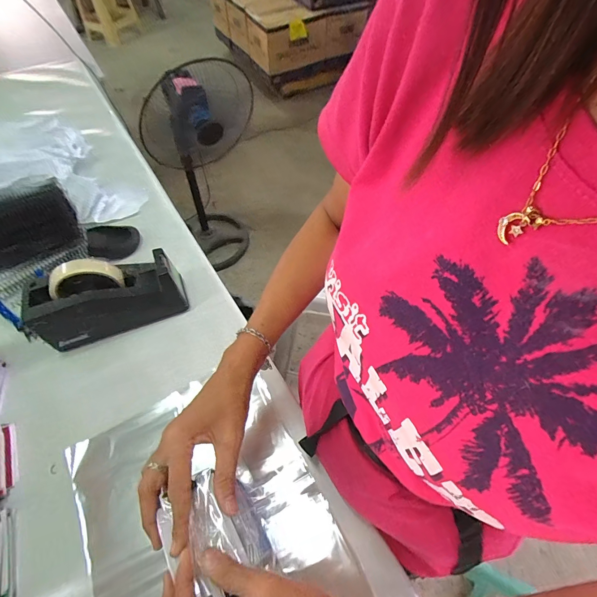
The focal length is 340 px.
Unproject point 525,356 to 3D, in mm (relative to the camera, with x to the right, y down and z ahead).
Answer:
(108, 28, 161)

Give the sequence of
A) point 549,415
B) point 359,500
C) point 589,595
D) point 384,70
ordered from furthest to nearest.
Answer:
point 359,500 → point 589,595 → point 384,70 → point 549,415

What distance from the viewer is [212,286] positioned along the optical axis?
0.580 m

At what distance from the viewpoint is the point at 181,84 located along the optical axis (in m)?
1.057

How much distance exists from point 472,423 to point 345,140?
0.743 ft

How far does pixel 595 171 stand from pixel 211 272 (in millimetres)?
542

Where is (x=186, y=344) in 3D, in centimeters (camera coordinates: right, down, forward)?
(-17.1, 7.1, 51.7)

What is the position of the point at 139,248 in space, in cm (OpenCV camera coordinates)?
(-28.9, -9.0, 61.7)

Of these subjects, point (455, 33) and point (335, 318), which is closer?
point (455, 33)

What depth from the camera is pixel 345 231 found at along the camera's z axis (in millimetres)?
248

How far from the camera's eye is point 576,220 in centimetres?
13.2

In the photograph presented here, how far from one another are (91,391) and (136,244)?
0.892ft

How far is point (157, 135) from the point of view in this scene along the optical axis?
1025mm

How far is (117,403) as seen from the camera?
1.516ft

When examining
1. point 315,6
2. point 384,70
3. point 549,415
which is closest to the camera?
point 549,415

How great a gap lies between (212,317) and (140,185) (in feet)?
1.229

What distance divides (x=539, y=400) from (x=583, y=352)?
31 millimetres

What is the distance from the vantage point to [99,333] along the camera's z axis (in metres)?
0.498

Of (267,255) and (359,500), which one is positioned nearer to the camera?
(359,500)

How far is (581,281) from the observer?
0.137m

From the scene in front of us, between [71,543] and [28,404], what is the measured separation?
0.191m

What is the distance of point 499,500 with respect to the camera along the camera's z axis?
0.181 meters
